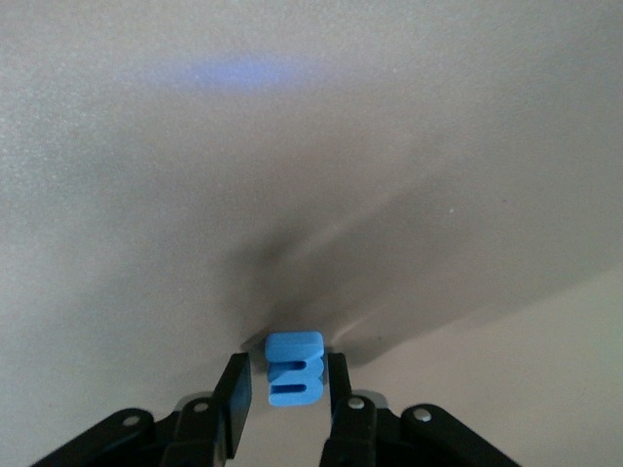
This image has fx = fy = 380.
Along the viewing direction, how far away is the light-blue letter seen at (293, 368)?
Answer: From the lens, the light-blue letter seen at (293, 368) is about 15.1 centimetres away.
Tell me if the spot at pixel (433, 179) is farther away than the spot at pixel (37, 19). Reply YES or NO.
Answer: YES
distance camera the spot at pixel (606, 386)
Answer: From where the picture was taken, the spot at pixel (606, 386) is about 18.7 centimetres away.
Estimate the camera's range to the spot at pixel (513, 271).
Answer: Relative to the camera, the spot at pixel (513, 271) sits at a depth of 14.9 centimetres.
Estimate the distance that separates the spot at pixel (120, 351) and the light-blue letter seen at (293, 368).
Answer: The 3D distance between the spot at pixel (120, 351) and the light-blue letter seen at (293, 368) comes to 7.1 centimetres.
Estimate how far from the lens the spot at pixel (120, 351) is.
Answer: The distance between the camera and the spot at pixel (120, 351) comes out to 15.3 centimetres.
